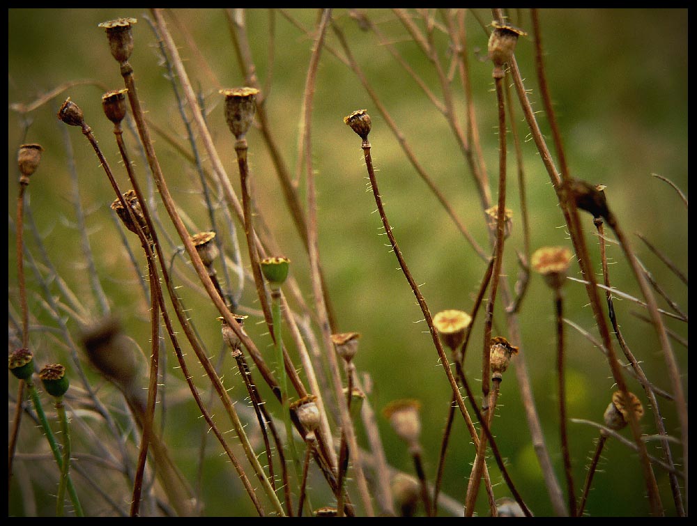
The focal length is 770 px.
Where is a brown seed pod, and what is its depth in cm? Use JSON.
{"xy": [120, 37], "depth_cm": 20.3}
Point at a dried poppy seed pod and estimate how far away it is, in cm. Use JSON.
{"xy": [111, 352], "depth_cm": 18.2}
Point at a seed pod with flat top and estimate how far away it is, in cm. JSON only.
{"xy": [240, 109], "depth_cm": 20.6}
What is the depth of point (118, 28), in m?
0.202
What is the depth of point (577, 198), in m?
0.183
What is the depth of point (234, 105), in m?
0.206
